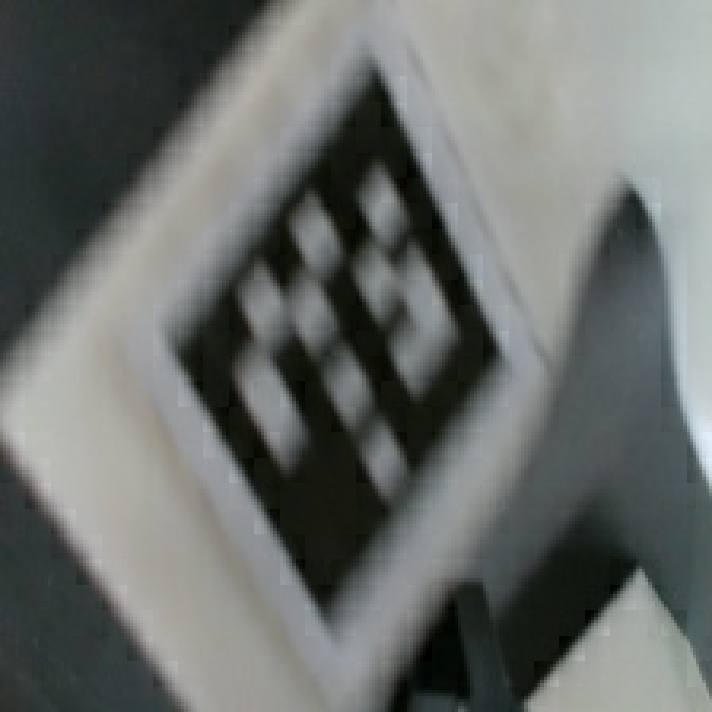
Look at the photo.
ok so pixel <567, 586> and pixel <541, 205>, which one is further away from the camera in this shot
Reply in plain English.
Looks like pixel <567, 586>.
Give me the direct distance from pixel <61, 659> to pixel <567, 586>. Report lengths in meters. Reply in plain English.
Estimated: 0.134 m.
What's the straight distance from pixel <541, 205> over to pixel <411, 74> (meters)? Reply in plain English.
It comes to 0.029 m.
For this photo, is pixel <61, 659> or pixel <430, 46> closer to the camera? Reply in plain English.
Pixel <430, 46> is nearer the lens.
